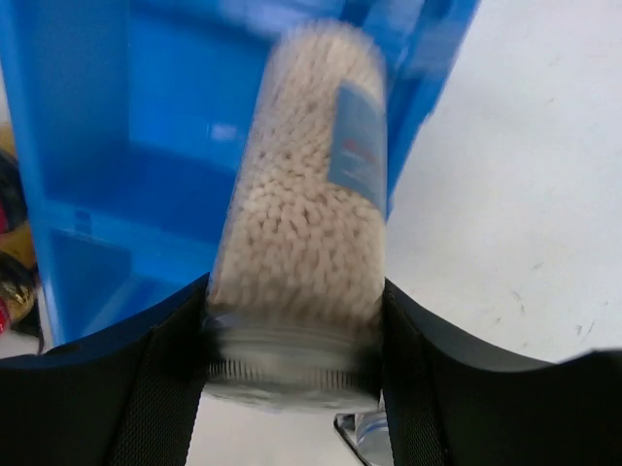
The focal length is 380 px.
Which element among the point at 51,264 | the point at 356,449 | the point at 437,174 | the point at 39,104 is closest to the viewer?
the point at 39,104

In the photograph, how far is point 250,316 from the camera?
10.2 cm

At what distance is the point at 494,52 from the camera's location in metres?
0.269

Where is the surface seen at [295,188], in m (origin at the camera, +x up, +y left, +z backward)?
(0.016, 0.005, -0.124)

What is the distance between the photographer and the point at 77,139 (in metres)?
0.245

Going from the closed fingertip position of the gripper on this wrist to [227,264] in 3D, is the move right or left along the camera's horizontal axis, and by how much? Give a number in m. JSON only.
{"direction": "left", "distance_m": 0.019}

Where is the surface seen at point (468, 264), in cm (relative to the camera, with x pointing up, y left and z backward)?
(-2.5, -15.3, -36.8)

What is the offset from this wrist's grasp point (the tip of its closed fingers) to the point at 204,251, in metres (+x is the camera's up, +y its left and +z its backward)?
(0.008, 0.064, -0.101)

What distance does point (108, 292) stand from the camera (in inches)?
12.90

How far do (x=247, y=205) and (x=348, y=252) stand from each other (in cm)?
3.6

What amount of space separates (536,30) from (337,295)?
0.266 m

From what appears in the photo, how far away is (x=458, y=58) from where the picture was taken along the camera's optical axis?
0.897 ft

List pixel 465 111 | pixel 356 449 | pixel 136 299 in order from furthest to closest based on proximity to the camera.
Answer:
1. pixel 356 449
2. pixel 136 299
3. pixel 465 111

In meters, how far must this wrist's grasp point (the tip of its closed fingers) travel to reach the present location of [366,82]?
0.093

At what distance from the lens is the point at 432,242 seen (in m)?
0.358

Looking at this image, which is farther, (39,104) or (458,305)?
(458,305)

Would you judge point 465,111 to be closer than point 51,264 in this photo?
No

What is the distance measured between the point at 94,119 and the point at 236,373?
0.236m

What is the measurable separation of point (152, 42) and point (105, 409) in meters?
0.290

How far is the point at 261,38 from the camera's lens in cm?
27.5

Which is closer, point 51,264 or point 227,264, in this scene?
point 227,264

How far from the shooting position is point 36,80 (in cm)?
20.3

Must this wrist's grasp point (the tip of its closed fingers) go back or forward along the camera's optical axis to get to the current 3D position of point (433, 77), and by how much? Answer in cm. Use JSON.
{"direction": "forward", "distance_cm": 8.3}

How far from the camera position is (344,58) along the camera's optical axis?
0.166 metres

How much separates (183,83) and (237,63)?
0.048 m

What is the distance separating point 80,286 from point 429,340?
288 millimetres

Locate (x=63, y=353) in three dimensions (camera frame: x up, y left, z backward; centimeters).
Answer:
(-2.2, 4.8, -7.2)
